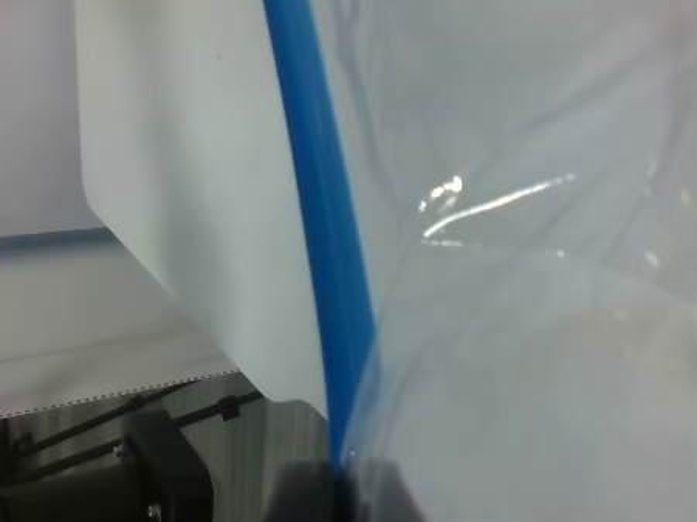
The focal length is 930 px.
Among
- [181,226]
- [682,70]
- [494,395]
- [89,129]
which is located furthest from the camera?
[89,129]

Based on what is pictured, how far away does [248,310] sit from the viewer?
563 millimetres

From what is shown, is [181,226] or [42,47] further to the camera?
[42,47]

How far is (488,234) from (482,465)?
0.091 m

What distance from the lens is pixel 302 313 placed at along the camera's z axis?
504 mm

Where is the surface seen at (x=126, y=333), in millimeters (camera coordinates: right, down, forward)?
(-359, 117, 1491)

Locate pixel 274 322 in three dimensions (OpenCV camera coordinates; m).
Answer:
(-0.042, 0.036, 0.533)

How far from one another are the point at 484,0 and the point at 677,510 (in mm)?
197

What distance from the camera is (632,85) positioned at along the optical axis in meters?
0.311

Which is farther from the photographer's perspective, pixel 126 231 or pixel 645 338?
pixel 126 231

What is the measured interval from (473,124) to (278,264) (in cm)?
18.0

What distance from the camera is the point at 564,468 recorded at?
1.130 feet

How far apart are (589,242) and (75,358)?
49.75 inches

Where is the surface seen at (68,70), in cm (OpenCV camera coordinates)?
(-25.0, -17.0, 83.3)

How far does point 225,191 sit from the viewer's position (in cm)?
57.5

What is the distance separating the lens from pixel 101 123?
2.562 ft

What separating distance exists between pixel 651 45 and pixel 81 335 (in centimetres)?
128.2

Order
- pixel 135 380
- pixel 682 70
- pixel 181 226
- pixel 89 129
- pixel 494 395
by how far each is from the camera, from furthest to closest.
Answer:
pixel 135 380 > pixel 89 129 > pixel 181 226 > pixel 494 395 > pixel 682 70

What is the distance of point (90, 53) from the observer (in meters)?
0.780

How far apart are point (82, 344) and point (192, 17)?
0.981 m

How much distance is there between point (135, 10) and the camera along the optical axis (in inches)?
26.58

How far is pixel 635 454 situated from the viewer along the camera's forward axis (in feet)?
1.053

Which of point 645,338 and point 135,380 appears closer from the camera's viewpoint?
point 645,338
